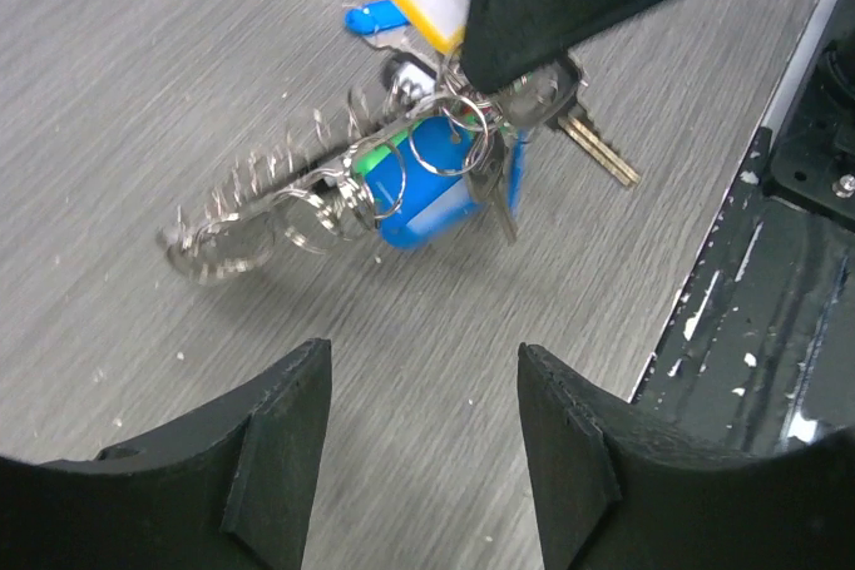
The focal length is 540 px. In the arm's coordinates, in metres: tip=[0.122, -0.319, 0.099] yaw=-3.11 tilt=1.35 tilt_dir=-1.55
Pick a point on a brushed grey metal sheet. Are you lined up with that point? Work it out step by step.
Brushed grey metal sheet: pixel (87, 93)
Where the gripper would land, going straight down: (414, 424)
Gap right in the picture ≈ -0.177 m
Gap up in the picture ≈ 0.172 m
Picture right, in the arm's axes = (cos(yaw), sin(yaw)) = (cos(-3.11), sin(-3.11)) = (-1.000, -0.032)
Picture up, in the arm's axes = (-sin(yaw), cos(yaw)) = (0.032, -1.000)
Move = gap right × picture right + gap up × picture up = -0.177 × (-1.000, -0.032) + 0.172 × (0.032, -1.000) = (0.183, -0.166) m
Target = tip + move = (0.122, -0.319) + (0.183, -0.166) = (0.305, -0.485) m
Distance to move = √(0.183² + (-0.166)²) = 0.247 m
Lined up (within 0.02 m)? 0.247 ≥ 0.02, so no
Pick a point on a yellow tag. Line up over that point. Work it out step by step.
Yellow tag: pixel (434, 18)
Where the gripper would land, going straight down: (414, 424)
Gap right in the picture ≈ -0.001 m
Gap up in the picture ≈ 0.076 m
Picture right, in the arm's axes = (cos(yaw), sin(yaw)) = (cos(-3.11), sin(-3.11)) = (-1.000, -0.032)
Picture up, in the arm's axes = (-sin(yaw), cos(yaw)) = (0.032, -1.000)
Move = gap right × picture right + gap up × picture up = -0.001 × (-1.000, -0.032) + 0.076 × (0.032, -1.000) = (0.003, -0.076) m
Target = tip + move = (0.122, -0.319) + (0.003, -0.076) = (0.125, -0.395) m
Distance to move = √(0.003² + (-0.076)²) = 0.076 m
Lined up before moving (within 0.02 m)? 0.076 ≥ 0.02, so no
